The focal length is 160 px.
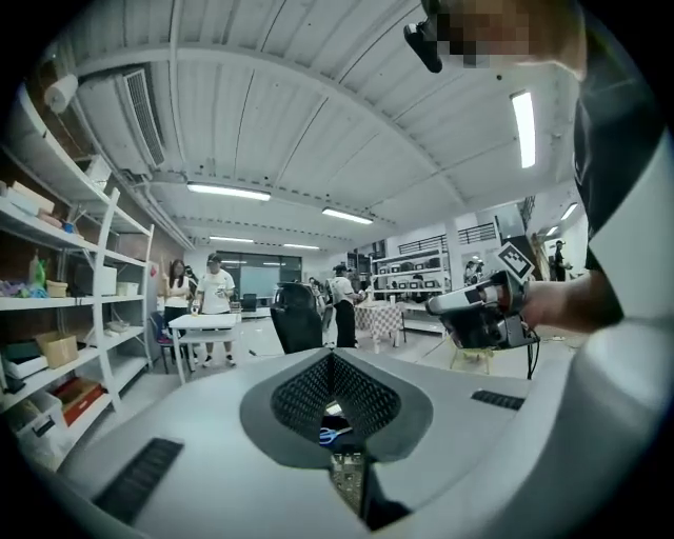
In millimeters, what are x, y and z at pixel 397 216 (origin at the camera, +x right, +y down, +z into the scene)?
(1678, -1374, 3764)

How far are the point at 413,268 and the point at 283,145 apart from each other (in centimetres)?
346.6

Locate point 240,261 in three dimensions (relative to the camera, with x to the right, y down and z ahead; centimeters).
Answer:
(-307.6, -28.5, 493.3)

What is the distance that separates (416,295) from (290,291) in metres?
4.028

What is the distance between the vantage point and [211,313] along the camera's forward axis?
1.847 m

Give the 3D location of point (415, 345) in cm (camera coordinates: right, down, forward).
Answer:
(149.0, 135.4, 247.7)

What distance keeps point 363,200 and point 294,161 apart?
1.648 meters

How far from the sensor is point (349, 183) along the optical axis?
252.5cm

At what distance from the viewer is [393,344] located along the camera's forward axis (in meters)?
2.658

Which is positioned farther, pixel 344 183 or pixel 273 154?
pixel 344 183

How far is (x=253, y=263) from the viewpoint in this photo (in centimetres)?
511.0

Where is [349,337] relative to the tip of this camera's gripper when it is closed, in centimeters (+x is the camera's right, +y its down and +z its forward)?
(28.3, 108.0, 242.2)

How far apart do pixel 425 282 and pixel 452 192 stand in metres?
1.893

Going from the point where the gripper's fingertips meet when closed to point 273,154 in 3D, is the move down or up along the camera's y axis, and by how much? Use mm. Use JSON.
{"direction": "up", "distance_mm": 1592}

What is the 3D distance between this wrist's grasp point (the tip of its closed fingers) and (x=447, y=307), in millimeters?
185

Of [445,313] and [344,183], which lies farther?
[344,183]

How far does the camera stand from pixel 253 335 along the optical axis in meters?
3.376

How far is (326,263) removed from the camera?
5.448 meters

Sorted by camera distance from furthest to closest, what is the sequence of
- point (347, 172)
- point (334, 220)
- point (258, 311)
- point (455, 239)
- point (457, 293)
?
point (258, 311) > point (334, 220) > point (455, 239) > point (347, 172) > point (457, 293)

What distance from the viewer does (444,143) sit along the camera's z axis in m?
1.453

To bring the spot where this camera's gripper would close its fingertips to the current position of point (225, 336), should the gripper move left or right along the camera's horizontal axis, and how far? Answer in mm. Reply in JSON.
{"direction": "left", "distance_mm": 1258}

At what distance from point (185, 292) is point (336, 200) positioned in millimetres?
3114

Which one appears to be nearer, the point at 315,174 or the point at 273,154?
the point at 273,154

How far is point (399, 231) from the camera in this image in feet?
13.732

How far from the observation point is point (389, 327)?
2475 millimetres

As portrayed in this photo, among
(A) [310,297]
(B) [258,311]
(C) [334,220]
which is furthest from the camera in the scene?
(B) [258,311]

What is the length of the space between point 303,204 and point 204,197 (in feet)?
6.437
